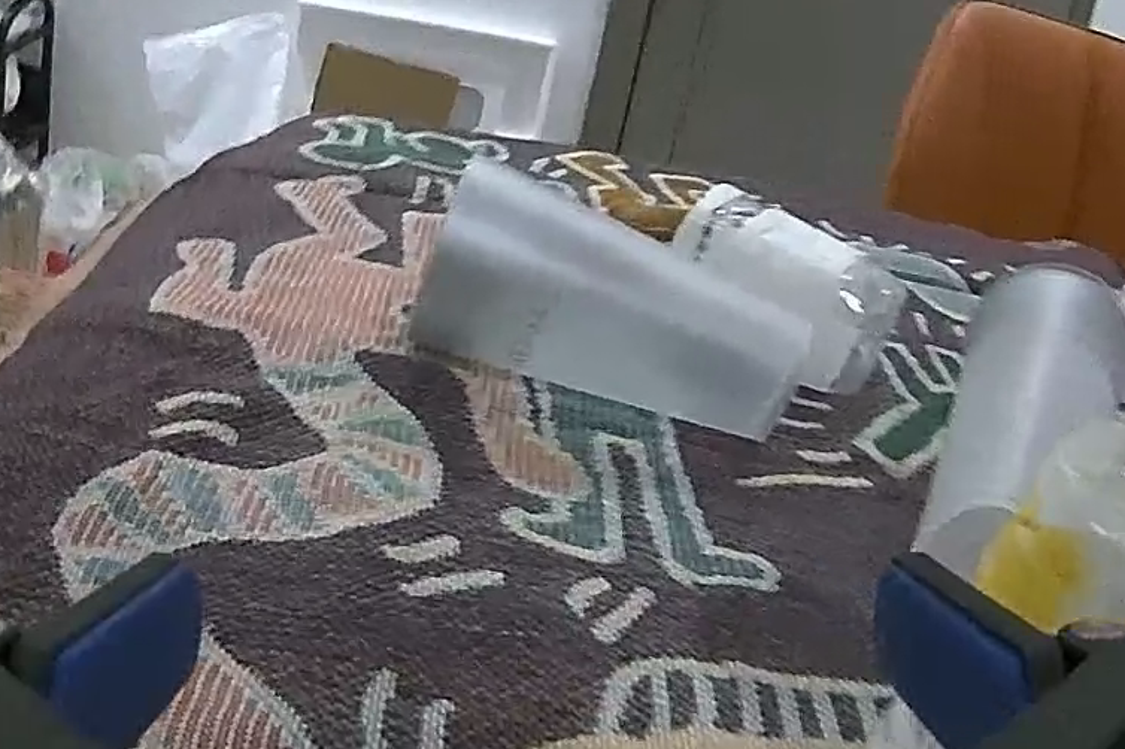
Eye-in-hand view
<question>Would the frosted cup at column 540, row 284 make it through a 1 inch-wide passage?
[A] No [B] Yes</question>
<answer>[A]</answer>
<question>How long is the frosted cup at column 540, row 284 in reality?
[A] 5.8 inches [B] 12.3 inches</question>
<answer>[A]</answer>
